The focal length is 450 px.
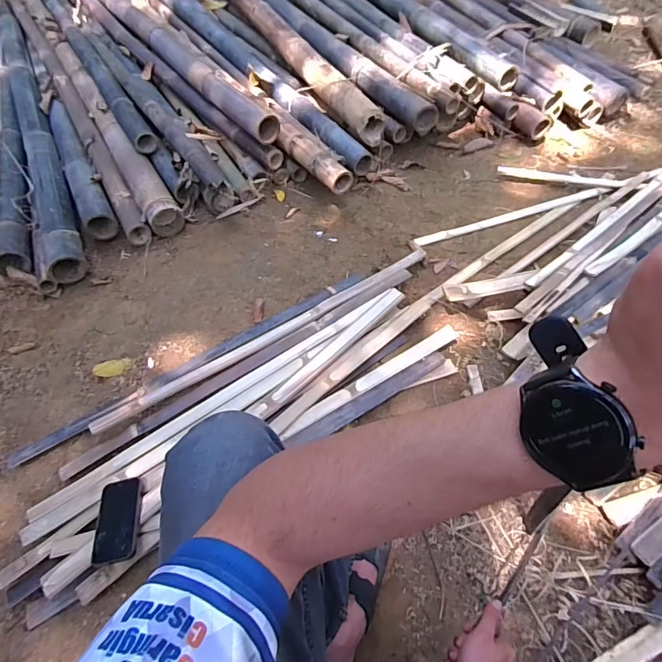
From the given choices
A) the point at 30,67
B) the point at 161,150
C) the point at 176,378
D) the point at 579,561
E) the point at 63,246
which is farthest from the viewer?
the point at 30,67

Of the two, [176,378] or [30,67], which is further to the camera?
[30,67]

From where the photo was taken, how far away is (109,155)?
1442 millimetres

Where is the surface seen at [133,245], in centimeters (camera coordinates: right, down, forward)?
(-57.8, -24.9, 130.7)

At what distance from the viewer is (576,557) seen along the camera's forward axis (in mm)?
764

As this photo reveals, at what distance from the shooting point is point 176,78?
1663 millimetres

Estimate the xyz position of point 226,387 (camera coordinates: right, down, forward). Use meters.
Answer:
(-0.227, 0.123, 0.970)

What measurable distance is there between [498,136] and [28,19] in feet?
7.01

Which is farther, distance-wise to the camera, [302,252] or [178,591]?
[302,252]

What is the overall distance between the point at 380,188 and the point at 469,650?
120.7cm

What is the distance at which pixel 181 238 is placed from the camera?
1.32 metres

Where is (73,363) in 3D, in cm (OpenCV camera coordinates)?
(-60.7, 7.8, 105.5)

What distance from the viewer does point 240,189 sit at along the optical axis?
1.36m

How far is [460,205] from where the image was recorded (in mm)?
1355

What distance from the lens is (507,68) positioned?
1.46 metres

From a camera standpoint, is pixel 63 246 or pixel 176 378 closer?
pixel 176 378

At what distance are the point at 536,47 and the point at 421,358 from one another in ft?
4.60

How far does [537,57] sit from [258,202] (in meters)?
1.14

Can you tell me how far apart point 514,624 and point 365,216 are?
1047mm

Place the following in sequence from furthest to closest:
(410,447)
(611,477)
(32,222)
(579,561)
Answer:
1. (32,222)
2. (579,561)
3. (410,447)
4. (611,477)

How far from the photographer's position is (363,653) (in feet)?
2.34

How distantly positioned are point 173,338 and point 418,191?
861 mm

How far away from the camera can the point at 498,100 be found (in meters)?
1.46
